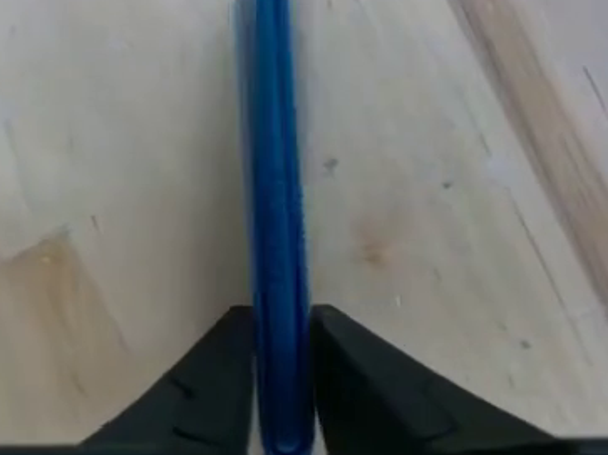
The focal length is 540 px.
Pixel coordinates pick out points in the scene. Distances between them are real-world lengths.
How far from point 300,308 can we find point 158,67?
0.05 meters

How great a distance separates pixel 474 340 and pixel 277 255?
0.142 feet

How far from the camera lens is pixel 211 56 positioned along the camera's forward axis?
10.4 centimetres

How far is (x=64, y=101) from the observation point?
103 millimetres

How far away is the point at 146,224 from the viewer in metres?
0.10

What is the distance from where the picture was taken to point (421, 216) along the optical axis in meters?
0.11

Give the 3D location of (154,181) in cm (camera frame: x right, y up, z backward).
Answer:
(-2.9, 0.9, -10.5)

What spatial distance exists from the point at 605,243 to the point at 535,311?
18 millimetres

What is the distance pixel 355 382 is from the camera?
7.8 centimetres

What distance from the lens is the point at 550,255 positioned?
10.9 cm

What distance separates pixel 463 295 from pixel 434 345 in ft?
0.04

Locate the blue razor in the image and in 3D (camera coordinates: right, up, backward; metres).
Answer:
[270, 196], at (-0.006, 0.005, -0.096)

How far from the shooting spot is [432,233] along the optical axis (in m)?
0.11

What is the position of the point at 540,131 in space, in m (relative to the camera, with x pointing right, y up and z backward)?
(0.043, 0.018, -0.108)

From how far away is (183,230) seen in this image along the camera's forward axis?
0.11 meters
